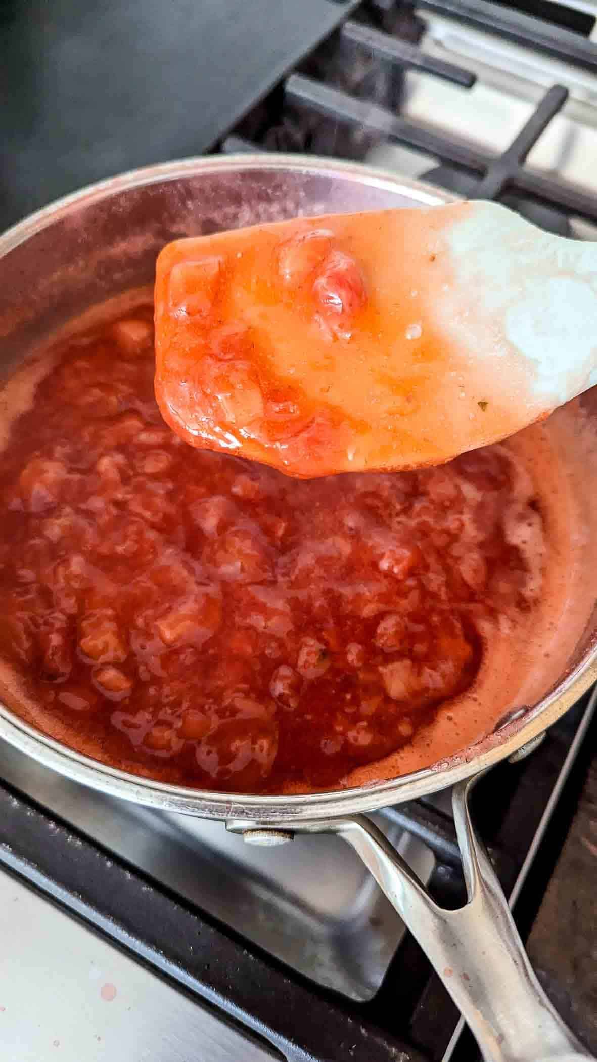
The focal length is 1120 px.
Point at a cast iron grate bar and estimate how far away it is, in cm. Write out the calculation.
Location: (404, 53)
Edges: (341, 29), (474, 83)
Size in the image = sqrt((474 - 341)**2 + (83 - 29)**2) = 144 px
Actual size ~ 7.5 cm
Distance from the camera = focal length * actual size / size in the image = 1120 * 7.5 / 144 = 58.3 cm
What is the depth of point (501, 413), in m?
0.444
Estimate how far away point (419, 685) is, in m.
0.450
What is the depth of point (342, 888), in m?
0.429
